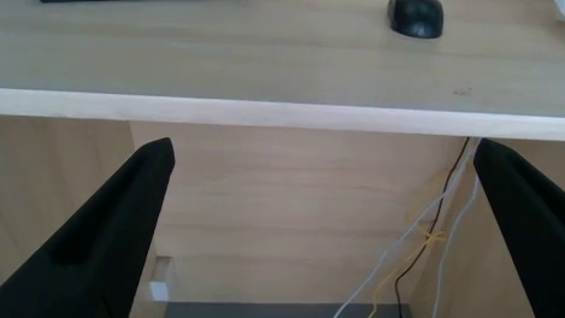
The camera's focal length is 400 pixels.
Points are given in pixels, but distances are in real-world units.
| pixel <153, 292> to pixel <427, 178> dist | 73.7 centimeters |
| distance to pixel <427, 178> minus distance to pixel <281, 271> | -17.2 centimeters |
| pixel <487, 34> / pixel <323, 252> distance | 73.3 centimeters |
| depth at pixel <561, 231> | 8.8 centimeters |
